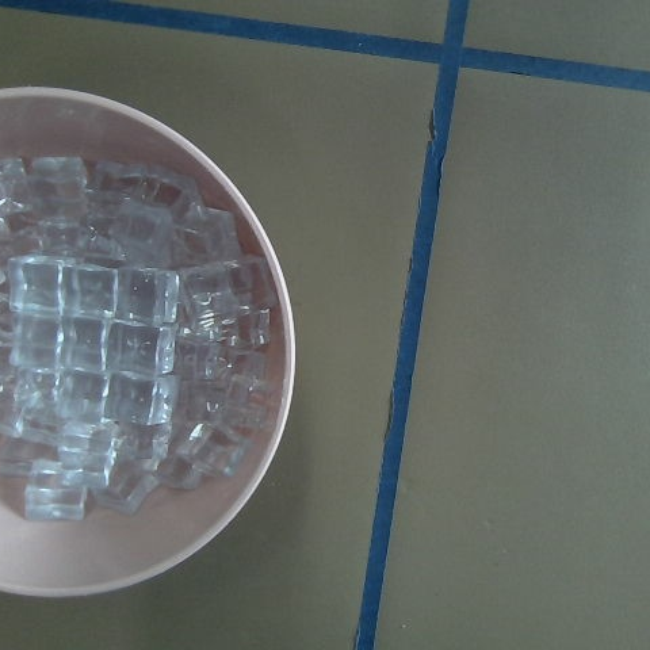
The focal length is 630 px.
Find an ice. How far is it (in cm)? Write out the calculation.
Location: (52, 500)
Edge pixels: (26, 489), (85, 489)
Size in pixels = 85 - 26 = 59 px
Real size ≈ 2.7 cm
Distance from the camera = focal length · real size / size in pixels = 630 · 2.7 / 59 = 28.8 cm
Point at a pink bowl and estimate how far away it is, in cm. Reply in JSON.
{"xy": [106, 551], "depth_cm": 27.9}
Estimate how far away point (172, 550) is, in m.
0.259
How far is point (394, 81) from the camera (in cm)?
32.7
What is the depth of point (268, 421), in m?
0.272
